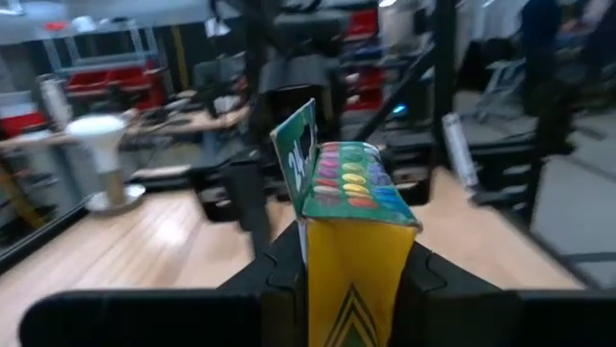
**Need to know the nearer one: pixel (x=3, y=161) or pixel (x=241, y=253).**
Pixel (x=241, y=253).

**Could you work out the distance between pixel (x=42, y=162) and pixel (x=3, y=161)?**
0.70 m.

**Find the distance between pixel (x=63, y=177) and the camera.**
2.39 m.

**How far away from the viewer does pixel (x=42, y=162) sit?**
2.90 m.

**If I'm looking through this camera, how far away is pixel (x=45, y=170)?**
3.00 m.

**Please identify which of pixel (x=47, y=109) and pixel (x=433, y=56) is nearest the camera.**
Pixel (x=433, y=56).

